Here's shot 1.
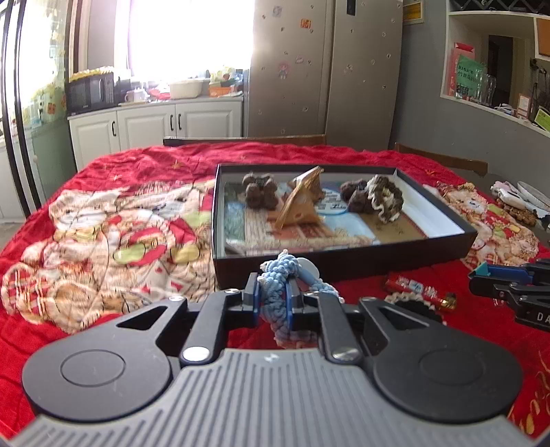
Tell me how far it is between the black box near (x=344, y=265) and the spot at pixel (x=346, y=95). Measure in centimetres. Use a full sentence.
The black box near (x=344, y=265) and the spot at pixel (x=346, y=95) are 137 cm apart.
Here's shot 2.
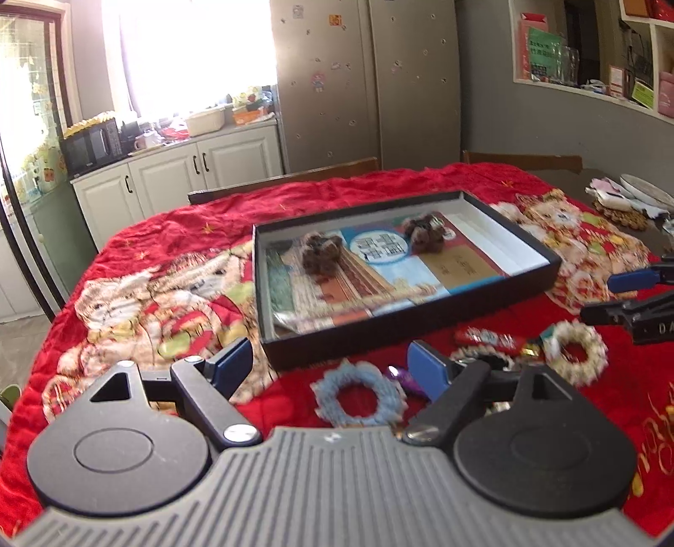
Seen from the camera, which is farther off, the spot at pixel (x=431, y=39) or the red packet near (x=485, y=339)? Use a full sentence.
Of the spot at pixel (x=431, y=39) and the red packet near (x=485, y=339), the more distant from the viewpoint is the spot at pixel (x=431, y=39).
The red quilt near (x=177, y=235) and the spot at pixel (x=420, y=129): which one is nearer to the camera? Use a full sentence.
The red quilt near (x=177, y=235) and the spot at pixel (x=420, y=129) differ in depth, and the closer of them is the red quilt near (x=177, y=235).
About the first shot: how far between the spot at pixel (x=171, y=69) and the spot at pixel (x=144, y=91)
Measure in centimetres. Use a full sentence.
The estimated distance from the spot at pixel (x=144, y=91) to the spot at pixel (x=171, y=69) is 40 cm.
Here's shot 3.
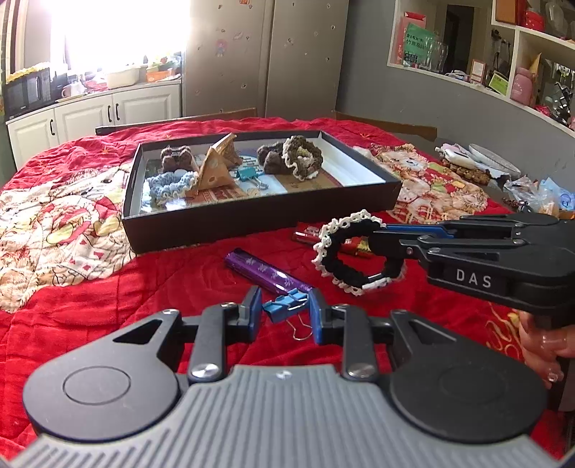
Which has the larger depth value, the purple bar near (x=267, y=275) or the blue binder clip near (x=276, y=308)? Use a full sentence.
For the purple bar near (x=267, y=275) versus the blue binder clip near (x=276, y=308), the deeper object is the purple bar.
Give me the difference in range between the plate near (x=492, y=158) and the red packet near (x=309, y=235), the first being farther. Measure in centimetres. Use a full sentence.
The range offset of the plate near (x=492, y=158) beyond the red packet near (x=309, y=235) is 37 cm.
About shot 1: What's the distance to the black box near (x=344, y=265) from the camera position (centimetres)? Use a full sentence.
Measured from the camera, the black box near (x=344, y=265) is 22 cm away.
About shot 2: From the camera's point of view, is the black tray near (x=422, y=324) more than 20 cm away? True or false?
true
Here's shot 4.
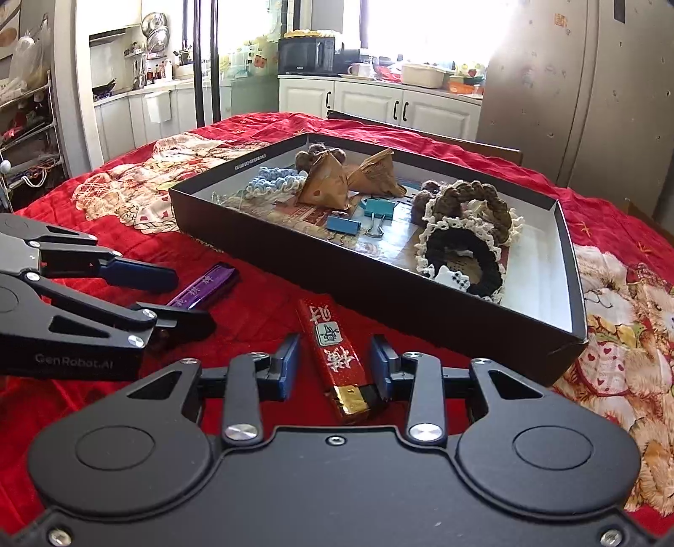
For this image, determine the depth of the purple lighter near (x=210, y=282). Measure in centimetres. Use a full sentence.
From the look of it, the purple lighter near (x=210, y=282) is 19 cm from the camera.
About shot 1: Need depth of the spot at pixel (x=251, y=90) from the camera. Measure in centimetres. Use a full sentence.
In camera coordinates, the spot at pixel (x=251, y=90) has a depth of 124 cm.
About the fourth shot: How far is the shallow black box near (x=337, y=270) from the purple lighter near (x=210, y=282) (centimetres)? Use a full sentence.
A straight line from the shallow black box near (x=337, y=270) to the purple lighter near (x=210, y=282) would be 8 cm long.
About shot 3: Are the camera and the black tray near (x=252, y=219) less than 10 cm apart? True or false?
false
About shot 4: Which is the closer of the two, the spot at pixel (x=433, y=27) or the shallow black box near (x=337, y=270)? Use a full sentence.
Comparing the spot at pixel (x=433, y=27) with the shallow black box near (x=337, y=270), the nearer to the camera is the shallow black box near (x=337, y=270).
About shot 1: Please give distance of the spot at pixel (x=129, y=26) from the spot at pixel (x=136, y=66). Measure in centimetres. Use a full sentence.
The estimated distance from the spot at pixel (x=136, y=66) to the spot at pixel (x=129, y=26) is 41 cm.
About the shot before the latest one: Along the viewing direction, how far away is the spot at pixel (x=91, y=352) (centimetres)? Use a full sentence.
Looking through the camera, the spot at pixel (x=91, y=352) is about 6 cm away.
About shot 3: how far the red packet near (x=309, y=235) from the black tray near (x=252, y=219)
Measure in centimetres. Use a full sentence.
The segment joining the red packet near (x=309, y=235) and the black tray near (x=252, y=219) has a length of 6 cm.
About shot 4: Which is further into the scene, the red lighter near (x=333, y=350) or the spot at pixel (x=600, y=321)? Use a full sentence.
Comparing how far the red lighter near (x=333, y=350) and the spot at pixel (x=600, y=321) are from the camera, the farther is the spot at pixel (x=600, y=321).
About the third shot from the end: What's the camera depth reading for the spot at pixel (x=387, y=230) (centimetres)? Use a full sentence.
Measured from the camera, the spot at pixel (x=387, y=230) is 43 cm away.
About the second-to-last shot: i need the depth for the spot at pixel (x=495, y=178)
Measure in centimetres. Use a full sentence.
The z-distance from the camera to the spot at pixel (x=495, y=178) is 59 cm.
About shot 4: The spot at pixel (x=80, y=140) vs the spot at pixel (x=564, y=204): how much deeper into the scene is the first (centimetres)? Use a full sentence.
Taking the spot at pixel (x=564, y=204) as the reference, the spot at pixel (x=80, y=140) is farther away by 63 cm.
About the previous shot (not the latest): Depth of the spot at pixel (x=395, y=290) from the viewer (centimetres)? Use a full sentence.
The scene depth at the spot at pixel (x=395, y=290) is 22 cm.
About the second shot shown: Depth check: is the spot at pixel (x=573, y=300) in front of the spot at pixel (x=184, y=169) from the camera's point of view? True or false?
true
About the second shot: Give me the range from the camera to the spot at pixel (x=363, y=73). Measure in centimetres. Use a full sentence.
The spot at pixel (x=363, y=73) appears at a camera distance of 121 cm.
